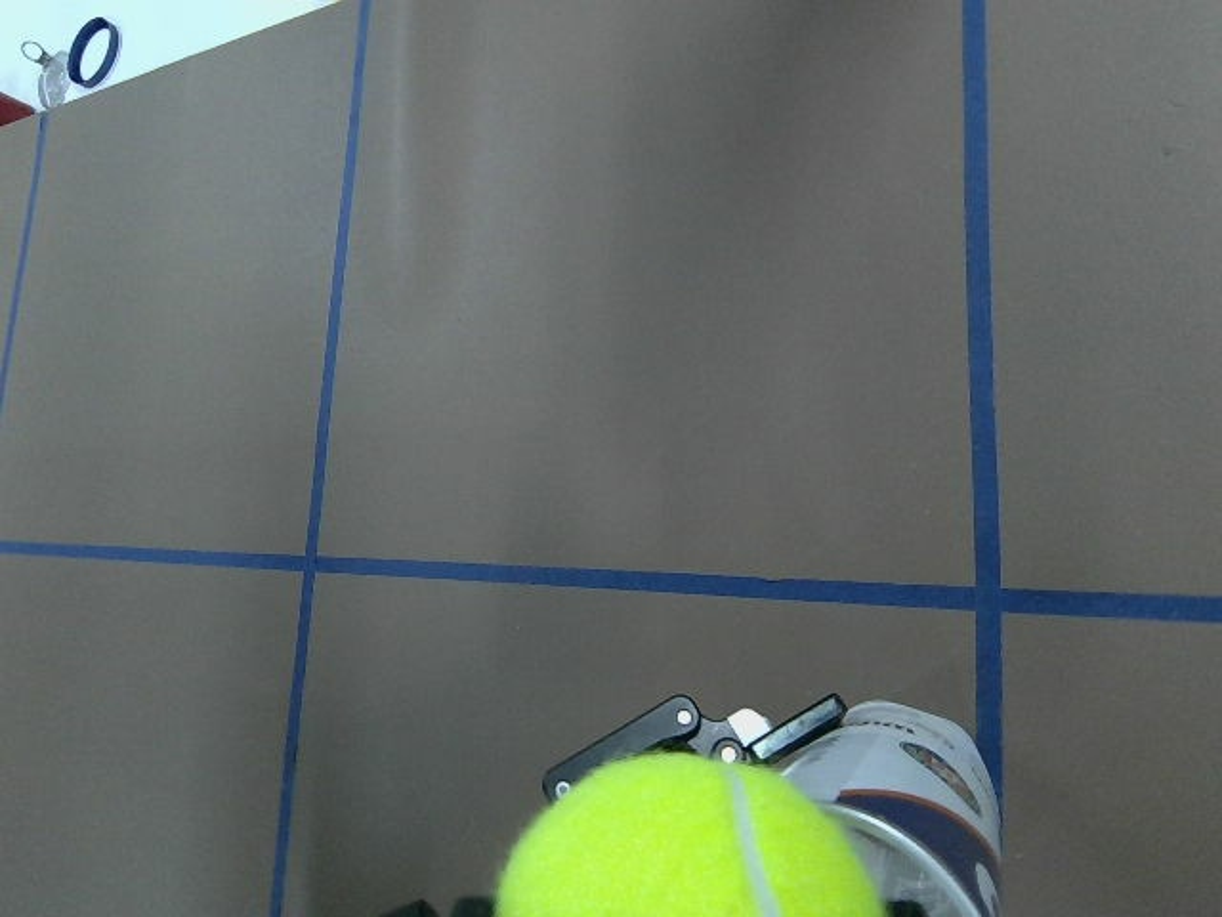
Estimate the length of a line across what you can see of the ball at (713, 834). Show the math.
Physical size ≈ 5.2 cm
Edges: (524, 834), (842, 834)
Size in pixels = 842 − 524 = 318 px
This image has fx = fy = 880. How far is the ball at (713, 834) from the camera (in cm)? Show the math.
Depth = focal length × physical size ÷ size in pixels = 880 × 5.2 ÷ 318 = 14.4 cm
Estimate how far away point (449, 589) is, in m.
0.508
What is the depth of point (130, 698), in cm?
63.0
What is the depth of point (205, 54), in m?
0.704
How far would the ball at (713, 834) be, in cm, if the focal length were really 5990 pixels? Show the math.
Depth = focal length × physical size ÷ size in pixels = 5990 × 5.2 ÷ 318 = 97.9 cm
